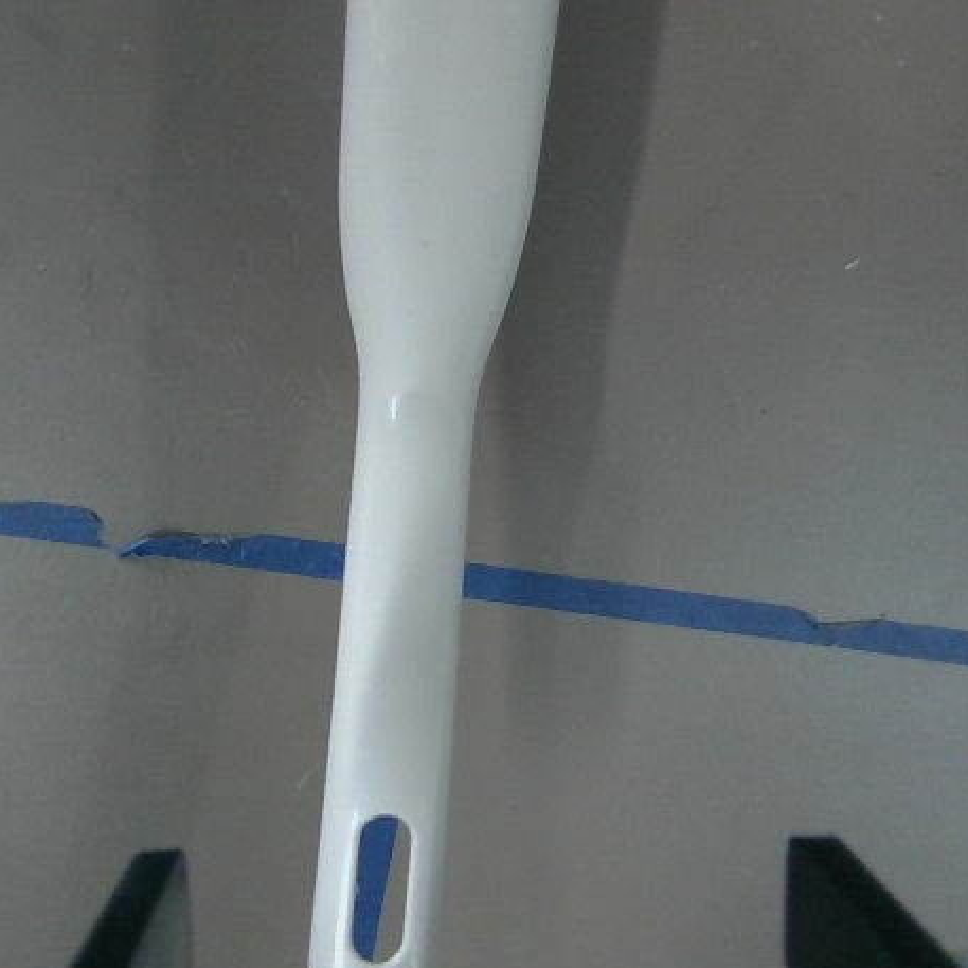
> Should the arm shift up or down, in the image from its camera, to be aimed at the brush handle at pixel <447, 75>?
Up.
> Estimate the left/right move needed to align the gripper with the brush handle at pixel <447, 75>.
0.5 cm left.
> Still short of the brush handle at pixel <447, 75> after the jaws advance 7 cm straight ahead? Return a boolean.
False
